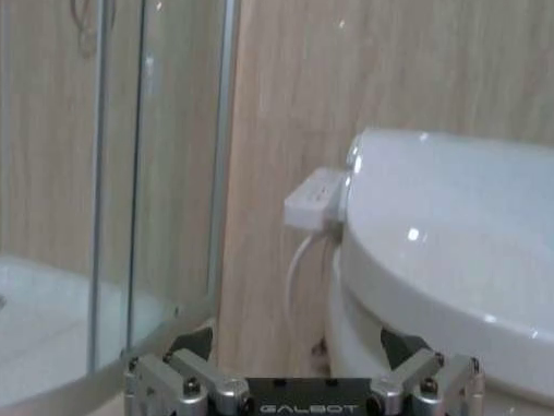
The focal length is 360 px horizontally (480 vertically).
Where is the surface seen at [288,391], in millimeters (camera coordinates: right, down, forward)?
(4, 52, 130)

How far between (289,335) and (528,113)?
721mm

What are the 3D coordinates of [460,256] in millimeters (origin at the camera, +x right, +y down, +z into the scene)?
(175, 35, 332)

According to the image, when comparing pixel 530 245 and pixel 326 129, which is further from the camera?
pixel 326 129

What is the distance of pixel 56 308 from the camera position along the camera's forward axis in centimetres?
104.4

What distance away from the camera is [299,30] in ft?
3.122

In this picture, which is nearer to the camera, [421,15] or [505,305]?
[505,305]

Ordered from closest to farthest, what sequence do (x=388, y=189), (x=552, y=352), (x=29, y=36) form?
1. (x=552, y=352)
2. (x=388, y=189)
3. (x=29, y=36)

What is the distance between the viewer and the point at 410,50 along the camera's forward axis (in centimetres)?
88.7

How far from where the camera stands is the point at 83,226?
109.0cm

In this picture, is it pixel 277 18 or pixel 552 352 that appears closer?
pixel 552 352

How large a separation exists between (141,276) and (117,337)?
104 mm

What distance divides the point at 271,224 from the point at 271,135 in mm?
182

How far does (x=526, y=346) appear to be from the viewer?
234mm

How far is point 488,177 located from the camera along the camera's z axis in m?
0.488

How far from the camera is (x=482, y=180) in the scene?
18.92 inches

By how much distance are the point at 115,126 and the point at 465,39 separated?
2.649 feet

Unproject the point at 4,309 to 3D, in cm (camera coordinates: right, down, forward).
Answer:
(-78.9, 22.1, 101.0)

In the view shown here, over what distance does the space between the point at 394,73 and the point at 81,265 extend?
1010mm

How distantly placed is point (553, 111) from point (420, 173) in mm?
551

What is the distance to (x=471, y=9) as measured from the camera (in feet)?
2.796

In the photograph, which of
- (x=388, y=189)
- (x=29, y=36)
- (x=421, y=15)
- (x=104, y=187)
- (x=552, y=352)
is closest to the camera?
(x=552, y=352)

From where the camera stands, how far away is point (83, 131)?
109.6 cm
